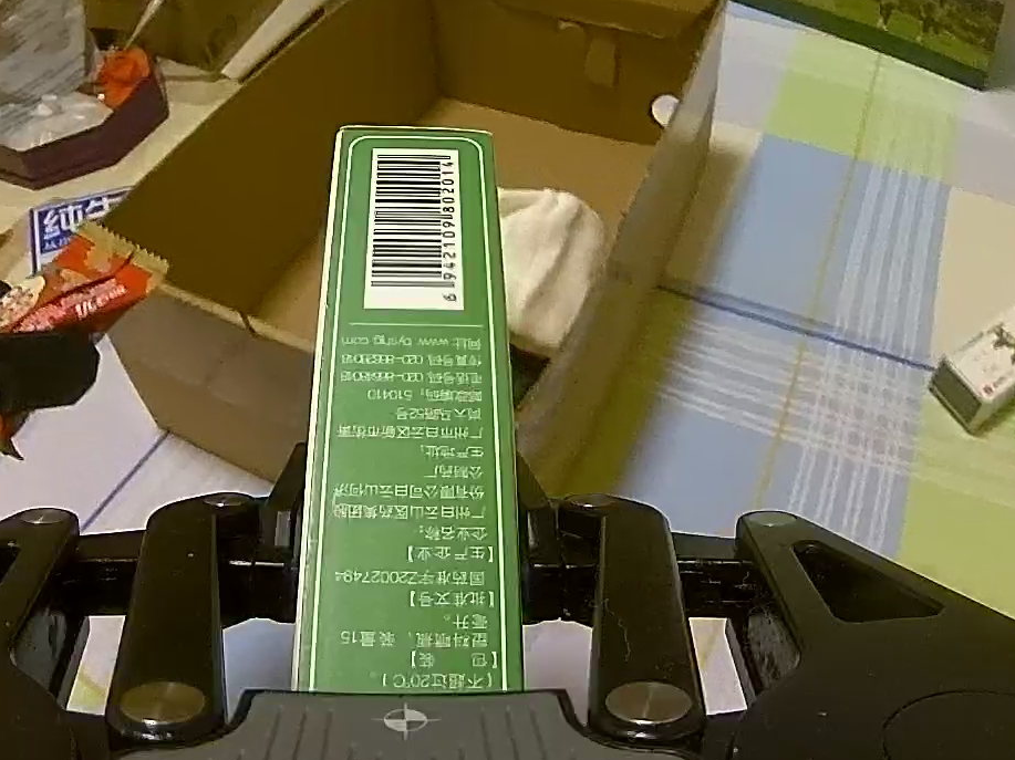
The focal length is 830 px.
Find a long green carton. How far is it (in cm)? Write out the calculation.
Pixel: (413, 365)
Endpoints: (312, 409), (513, 409)
Span in the image = 513 - 312 = 201 px
Actual span: about 2.7 cm
Depth = focal length * actual span / span in the image = 830 * 2.7 / 201 = 11.1 cm
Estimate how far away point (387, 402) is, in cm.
11.1
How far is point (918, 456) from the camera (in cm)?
36.2
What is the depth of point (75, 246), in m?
0.211
